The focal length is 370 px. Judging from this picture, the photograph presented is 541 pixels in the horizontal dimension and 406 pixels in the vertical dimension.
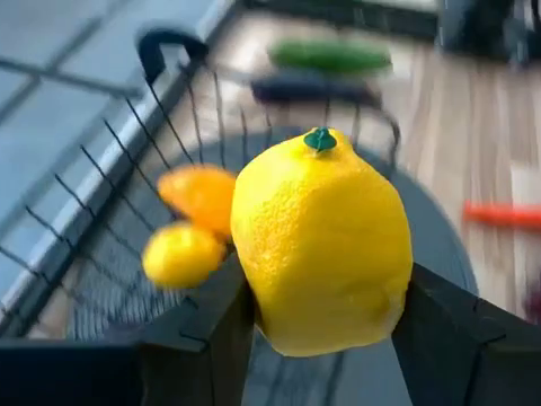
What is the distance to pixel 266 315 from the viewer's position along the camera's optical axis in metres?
0.085

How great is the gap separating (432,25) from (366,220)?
0.587m

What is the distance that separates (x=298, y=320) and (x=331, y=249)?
0.065 ft

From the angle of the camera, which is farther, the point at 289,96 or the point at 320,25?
the point at 320,25

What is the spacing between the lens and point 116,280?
1.135 ft

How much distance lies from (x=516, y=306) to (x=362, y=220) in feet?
1.086

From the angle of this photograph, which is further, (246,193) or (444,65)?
(444,65)

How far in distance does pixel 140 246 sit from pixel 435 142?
353mm

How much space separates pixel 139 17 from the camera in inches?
83.20

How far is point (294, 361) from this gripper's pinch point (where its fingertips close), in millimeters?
224

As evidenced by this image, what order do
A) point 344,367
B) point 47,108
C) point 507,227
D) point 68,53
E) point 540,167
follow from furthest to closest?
point 68,53 → point 47,108 → point 540,167 → point 507,227 → point 344,367

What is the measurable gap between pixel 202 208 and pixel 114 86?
5.637 ft

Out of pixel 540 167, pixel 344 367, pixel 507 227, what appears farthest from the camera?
pixel 540 167

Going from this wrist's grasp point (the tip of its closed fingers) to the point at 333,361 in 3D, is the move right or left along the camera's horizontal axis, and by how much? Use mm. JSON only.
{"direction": "right", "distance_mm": 36}

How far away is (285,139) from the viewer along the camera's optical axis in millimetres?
435

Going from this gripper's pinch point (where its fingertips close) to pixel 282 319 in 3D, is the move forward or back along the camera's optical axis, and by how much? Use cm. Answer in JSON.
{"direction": "back", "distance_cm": 2.4}

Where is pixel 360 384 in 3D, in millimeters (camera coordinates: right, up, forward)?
(73, -147, 290)

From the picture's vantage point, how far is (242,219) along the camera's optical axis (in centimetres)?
8.6

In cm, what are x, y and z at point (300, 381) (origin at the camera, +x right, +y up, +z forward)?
(2.4, -14.5, 29.3)

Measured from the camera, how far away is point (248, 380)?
0.971 ft

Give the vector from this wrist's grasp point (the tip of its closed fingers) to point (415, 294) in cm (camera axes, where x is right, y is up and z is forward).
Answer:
(1.6, -0.1, -2.8)

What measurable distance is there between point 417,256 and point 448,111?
0.222 metres

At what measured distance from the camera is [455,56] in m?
0.519

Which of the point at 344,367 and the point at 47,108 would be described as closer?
the point at 344,367

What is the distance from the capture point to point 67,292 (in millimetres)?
341

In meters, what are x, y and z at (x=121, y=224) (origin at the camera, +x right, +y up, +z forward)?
(-0.150, -0.022, 0.376)

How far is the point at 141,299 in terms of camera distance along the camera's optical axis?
0.335m
